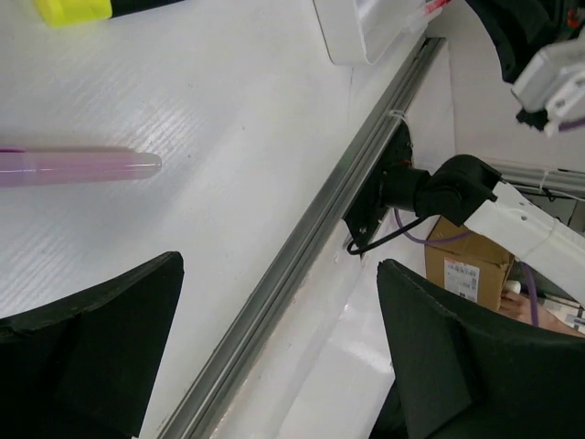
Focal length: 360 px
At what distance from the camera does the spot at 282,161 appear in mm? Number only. 361
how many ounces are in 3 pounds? There are 48 ounces in 3 pounds.
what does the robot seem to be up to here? It looks like it may be picking up markers from the table, perhaps to put them in the white container.
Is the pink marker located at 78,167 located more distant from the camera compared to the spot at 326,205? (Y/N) N
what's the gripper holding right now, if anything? nothing, it's open and empty
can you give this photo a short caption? A robot gripper hovers over a white tabletop with a couple of markers on it and a robot arm off to the side.
